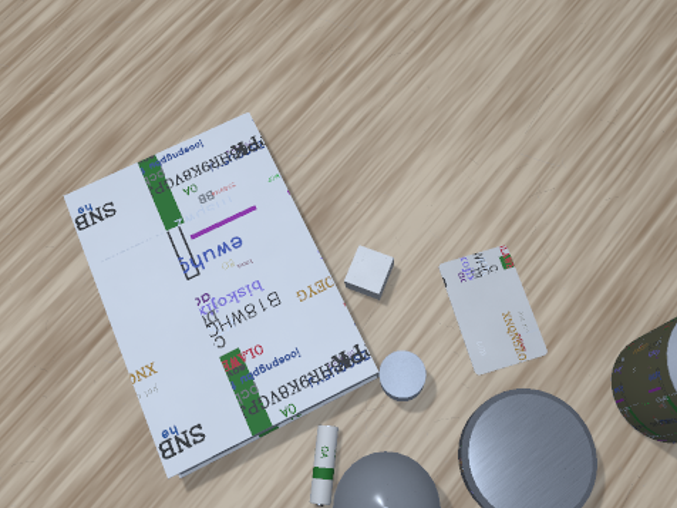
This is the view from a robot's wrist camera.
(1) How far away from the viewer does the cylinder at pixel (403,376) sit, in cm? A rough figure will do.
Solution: About 45cm.
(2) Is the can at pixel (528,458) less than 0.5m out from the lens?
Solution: Yes.
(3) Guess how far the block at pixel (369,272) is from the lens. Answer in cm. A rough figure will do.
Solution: About 48cm.
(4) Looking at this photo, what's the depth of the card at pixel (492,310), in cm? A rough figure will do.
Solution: About 48cm.
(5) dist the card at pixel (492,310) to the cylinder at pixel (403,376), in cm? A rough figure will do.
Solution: About 9cm.
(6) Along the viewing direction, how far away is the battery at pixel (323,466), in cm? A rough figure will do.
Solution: About 45cm.
